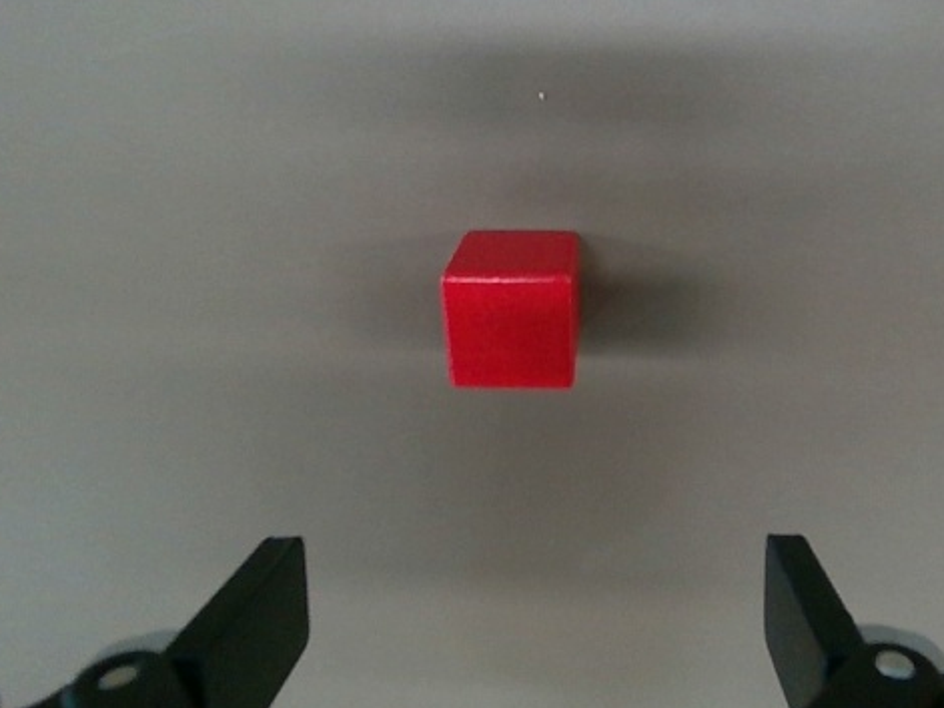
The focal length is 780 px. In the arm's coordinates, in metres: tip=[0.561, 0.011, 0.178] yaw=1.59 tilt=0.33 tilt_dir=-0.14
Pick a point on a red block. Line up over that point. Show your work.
Red block: pixel (510, 281)
Going straight down, the gripper lands at: (577, 269)
Offset right in the image ≈ -0.025 m
Offset up in the image ≈ -0.001 m
Image right, in the arm's axes = (cos(yaw), sin(yaw)) = (cos(1.59), sin(1.59)) = (-0.019, 1.000)
Image up, in the arm's axes = (-sin(yaw), cos(yaw)) = (-1.000, -0.019)
Move = offset right × image right + offset up × image up = -0.025 × (-0.019, 1.000) + (-0.001) × (-1.000, -0.019) = (0.001, -0.025) m
Goal = tip + move = (0.561, 0.011) + (0.001, -0.025) = (0.562, -0.014) m
Distance to move = √(0.001² + (-0.025)²) = 0.025 m
Lined up before moving (within 0.02 m)? 0.025 ≥ 0.02, so no
